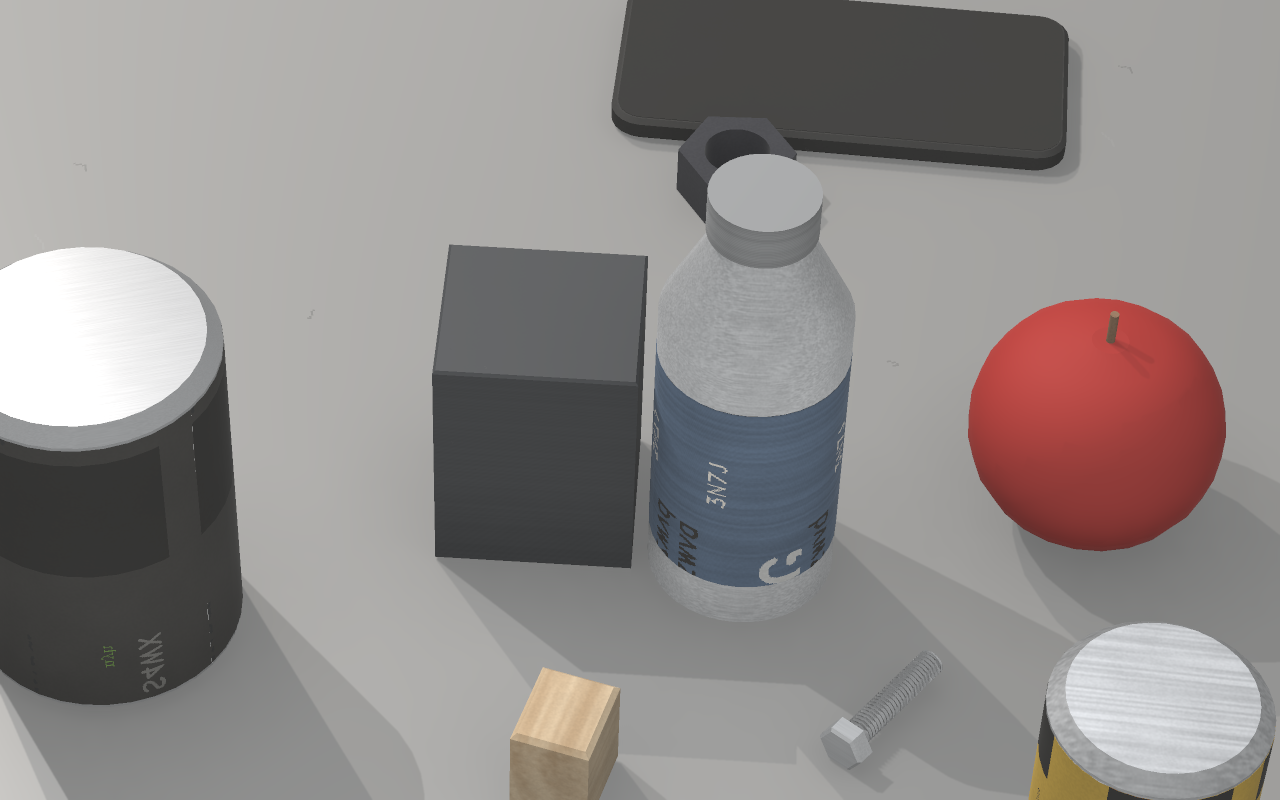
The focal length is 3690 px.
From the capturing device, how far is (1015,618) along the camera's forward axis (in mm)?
1040

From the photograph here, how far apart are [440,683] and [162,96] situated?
262mm

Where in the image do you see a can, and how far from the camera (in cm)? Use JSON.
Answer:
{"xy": [113, 479], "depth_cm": 94.1}

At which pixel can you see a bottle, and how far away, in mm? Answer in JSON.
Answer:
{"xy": [750, 400], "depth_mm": 972}

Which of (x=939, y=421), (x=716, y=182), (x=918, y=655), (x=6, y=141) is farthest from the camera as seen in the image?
(x=6, y=141)

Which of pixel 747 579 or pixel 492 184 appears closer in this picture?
pixel 747 579

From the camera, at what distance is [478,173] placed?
1.164m

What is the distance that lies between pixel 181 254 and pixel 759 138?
0.184 meters

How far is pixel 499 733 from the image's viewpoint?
1006 mm

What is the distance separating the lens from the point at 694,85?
118.4cm

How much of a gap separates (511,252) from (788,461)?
10.3 centimetres

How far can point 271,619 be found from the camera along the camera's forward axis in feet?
3.386

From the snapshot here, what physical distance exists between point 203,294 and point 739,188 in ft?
0.472

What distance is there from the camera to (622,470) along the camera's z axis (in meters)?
1.019

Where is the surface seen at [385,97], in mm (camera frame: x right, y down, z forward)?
(-82, -98, 1188)

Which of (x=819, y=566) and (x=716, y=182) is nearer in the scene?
(x=716, y=182)

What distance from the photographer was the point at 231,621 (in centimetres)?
101.7

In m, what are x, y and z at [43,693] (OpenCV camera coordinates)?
(-0.162, 0.080, 1.003)

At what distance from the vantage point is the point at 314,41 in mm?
1207
